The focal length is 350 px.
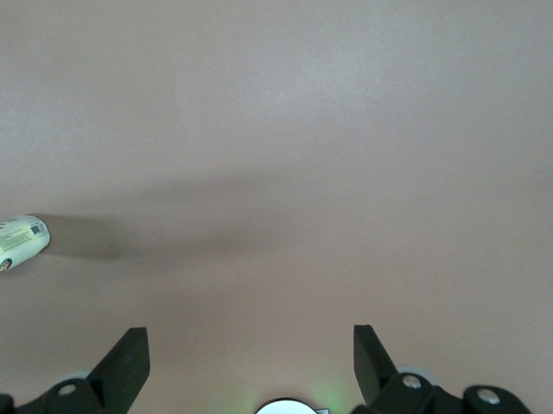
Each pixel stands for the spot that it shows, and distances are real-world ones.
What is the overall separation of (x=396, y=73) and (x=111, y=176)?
0.510m

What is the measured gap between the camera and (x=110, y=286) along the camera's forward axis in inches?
25.35

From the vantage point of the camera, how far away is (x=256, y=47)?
21.74 inches

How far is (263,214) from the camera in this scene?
0.618 metres

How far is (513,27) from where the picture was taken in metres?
0.553

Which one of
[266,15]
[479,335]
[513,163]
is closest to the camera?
[266,15]

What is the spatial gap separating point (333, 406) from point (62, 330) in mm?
562

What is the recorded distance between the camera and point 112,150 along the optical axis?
58.6 cm

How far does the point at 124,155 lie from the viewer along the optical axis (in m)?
0.588

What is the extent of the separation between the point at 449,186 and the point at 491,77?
0.189 m

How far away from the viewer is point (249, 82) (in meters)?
0.564

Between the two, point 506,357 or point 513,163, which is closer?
point 513,163

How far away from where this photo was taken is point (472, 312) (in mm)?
675

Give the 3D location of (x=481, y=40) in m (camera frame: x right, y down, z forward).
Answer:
(0.331, -0.269, 0.557)

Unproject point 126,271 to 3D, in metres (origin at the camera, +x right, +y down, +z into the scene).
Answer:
(-0.277, 0.119, 0.638)

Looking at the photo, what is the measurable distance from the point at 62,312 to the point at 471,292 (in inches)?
30.81

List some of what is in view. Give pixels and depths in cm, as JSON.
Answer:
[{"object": "can", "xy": [11, 243], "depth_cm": 52.3}]

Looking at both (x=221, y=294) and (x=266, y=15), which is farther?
(x=221, y=294)
